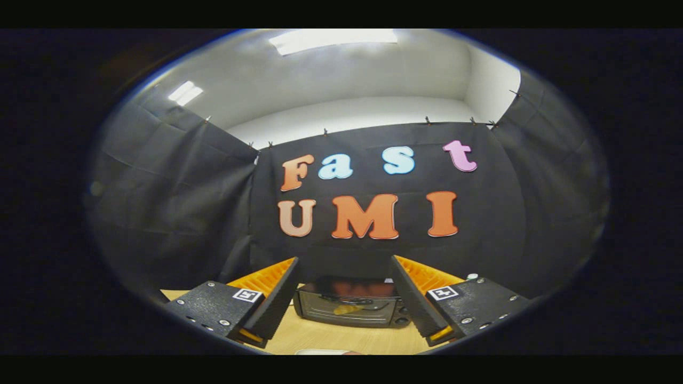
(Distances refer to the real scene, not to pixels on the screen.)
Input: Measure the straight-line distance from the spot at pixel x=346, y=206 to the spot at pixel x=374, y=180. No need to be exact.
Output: 0.25 meters
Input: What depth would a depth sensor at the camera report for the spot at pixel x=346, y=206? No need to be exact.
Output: 1.02 meters
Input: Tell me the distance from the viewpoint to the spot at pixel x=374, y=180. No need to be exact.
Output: 1.01 meters
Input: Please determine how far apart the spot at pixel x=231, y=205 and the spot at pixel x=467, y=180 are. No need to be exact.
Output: 1.61 meters
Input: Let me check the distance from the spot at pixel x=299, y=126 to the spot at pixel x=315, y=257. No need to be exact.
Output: 1.70 meters
